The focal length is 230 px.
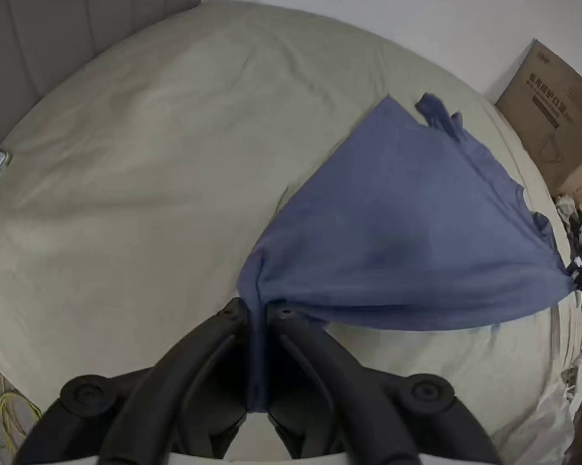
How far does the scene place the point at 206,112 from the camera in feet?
0.757

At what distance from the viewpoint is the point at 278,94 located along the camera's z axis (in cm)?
27.6

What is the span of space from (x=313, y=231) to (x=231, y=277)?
0.072 meters

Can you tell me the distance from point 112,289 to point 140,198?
79mm

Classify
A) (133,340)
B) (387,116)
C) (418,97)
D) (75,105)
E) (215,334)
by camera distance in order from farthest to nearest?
(418,97), (387,116), (75,105), (133,340), (215,334)

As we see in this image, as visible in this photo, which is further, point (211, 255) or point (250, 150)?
point (250, 150)

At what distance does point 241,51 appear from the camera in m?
0.326

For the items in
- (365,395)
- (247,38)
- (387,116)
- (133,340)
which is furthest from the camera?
(247,38)

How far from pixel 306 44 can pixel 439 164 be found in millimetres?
381

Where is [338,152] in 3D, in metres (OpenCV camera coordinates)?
(0.053, -0.086, 0.244)

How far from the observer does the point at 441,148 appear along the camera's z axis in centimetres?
30.9

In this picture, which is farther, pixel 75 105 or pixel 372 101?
pixel 372 101

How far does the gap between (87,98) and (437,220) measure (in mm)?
474

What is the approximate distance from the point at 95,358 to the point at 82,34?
20.27 inches

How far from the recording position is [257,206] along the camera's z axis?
191 mm

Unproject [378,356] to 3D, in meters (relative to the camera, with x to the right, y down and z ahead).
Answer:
(0.073, 0.100, 0.168)

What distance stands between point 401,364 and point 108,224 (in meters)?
0.264

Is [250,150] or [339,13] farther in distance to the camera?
[339,13]

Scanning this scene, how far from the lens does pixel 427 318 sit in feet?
0.588

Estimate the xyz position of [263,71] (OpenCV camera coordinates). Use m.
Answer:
(-0.035, -0.247, 0.301)

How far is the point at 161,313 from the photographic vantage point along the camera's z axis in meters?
0.135

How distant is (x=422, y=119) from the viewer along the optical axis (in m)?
0.355

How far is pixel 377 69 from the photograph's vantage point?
0.425 metres
